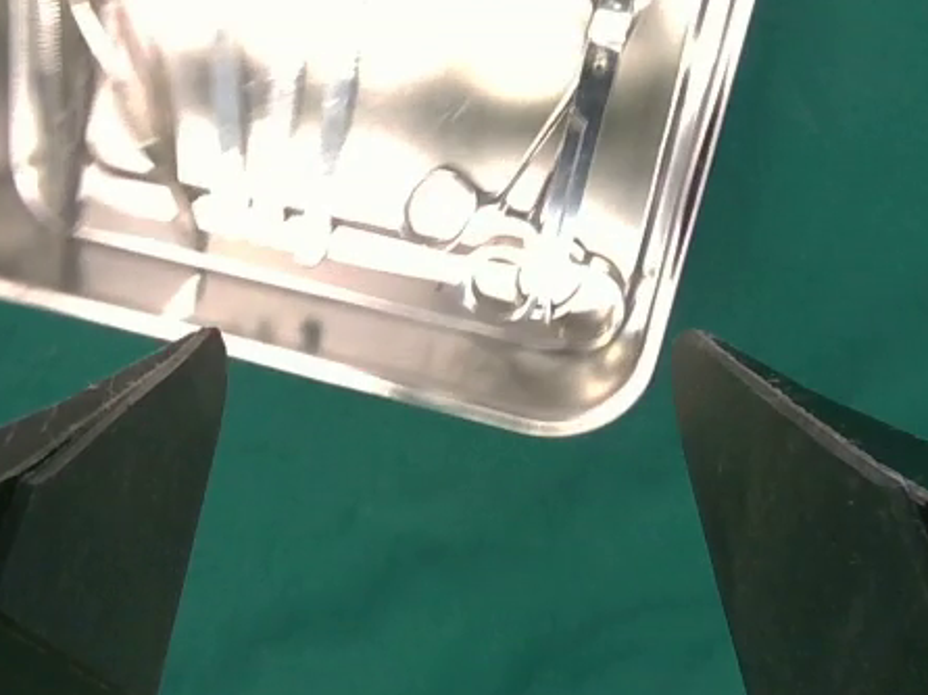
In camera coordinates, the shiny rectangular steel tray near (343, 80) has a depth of 26.7 cm.
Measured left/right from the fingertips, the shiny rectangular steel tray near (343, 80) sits 3.5 cm to the left.
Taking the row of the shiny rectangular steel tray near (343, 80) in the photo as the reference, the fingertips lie below it.
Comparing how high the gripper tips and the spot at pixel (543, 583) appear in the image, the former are higher.
